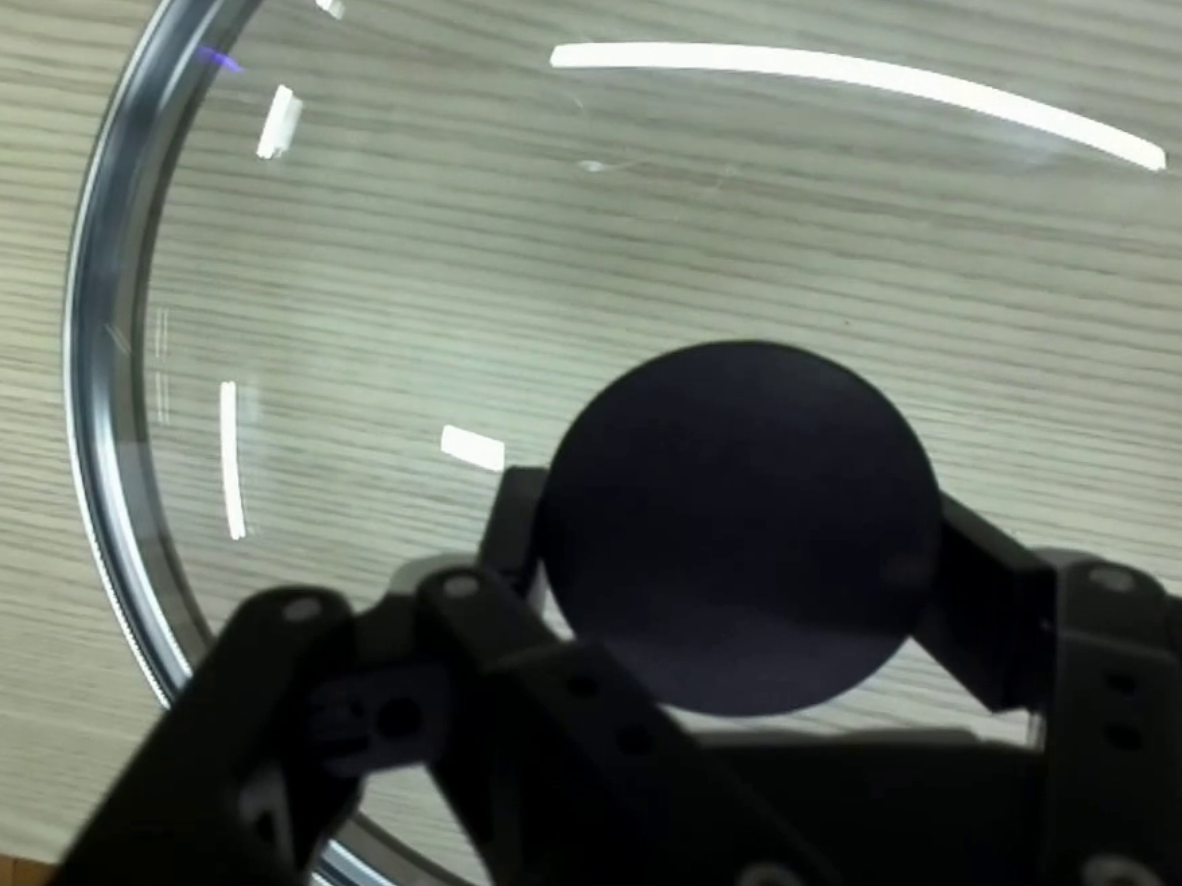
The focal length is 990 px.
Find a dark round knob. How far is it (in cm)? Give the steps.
Location: (742, 510)
Edges: (593, 401), (895, 649)
Span in the image = sqrt((895 - 593)^2 + (649 - 401)^2) = 391 px
True span ≈ 5.4 cm
Distance from the camera = focal length * true span / span in the image = 990 * 5.4 / 391 = 13.7 cm
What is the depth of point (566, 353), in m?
0.269
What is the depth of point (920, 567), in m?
0.134
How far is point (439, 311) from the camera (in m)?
0.268
